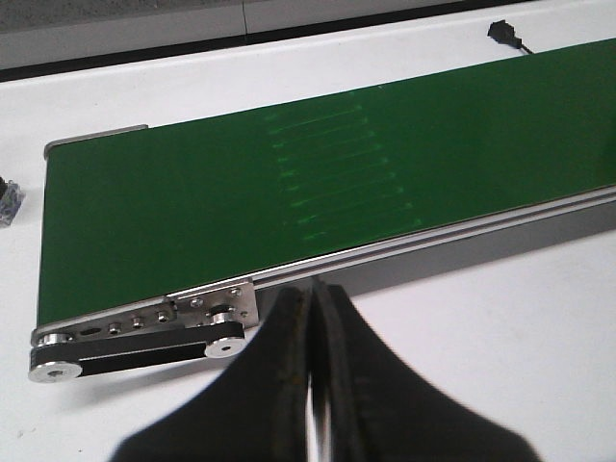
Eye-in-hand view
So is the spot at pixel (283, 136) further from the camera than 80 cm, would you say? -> no
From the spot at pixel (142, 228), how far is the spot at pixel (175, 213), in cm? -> ~2.4 cm
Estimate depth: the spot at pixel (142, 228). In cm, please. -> ~32.1 cm
